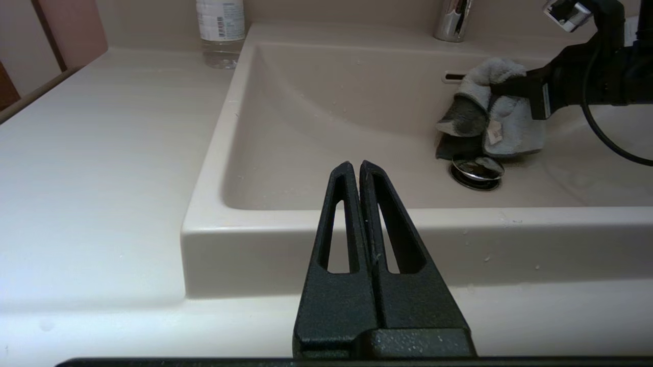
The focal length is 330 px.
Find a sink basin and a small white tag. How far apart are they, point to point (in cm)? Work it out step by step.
Sink basin: at (341, 92), depth ≈ 47.5 cm
Small white tag: at (495, 135), depth ≈ 42.8 cm
Gap across the image ≈ 20.9 cm
Depth gap = 47.5 - 42.8 = 4.7 cm
Distance = √(gap across the image² + depth gap²) = √(20.9² + 4.7²) = 21.4 cm
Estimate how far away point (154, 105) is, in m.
0.394
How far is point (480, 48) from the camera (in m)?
0.507
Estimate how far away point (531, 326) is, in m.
0.203
